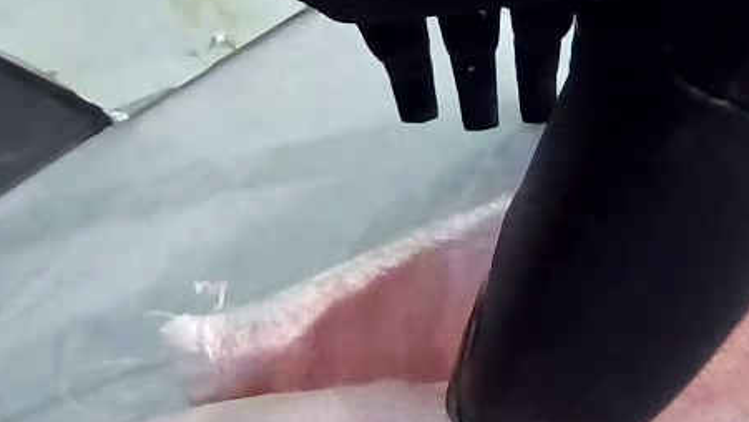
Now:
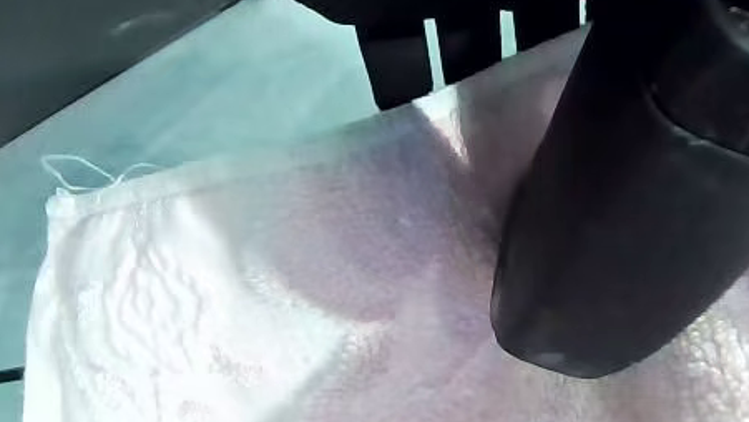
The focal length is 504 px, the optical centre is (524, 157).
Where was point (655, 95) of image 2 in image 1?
on the gripper
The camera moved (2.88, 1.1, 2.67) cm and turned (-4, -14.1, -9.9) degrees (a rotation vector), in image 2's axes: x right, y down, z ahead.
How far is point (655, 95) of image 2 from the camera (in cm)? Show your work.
In image 1: it moves with the camera, so can't triangulate
Depth by eye ≈ 5.5 cm
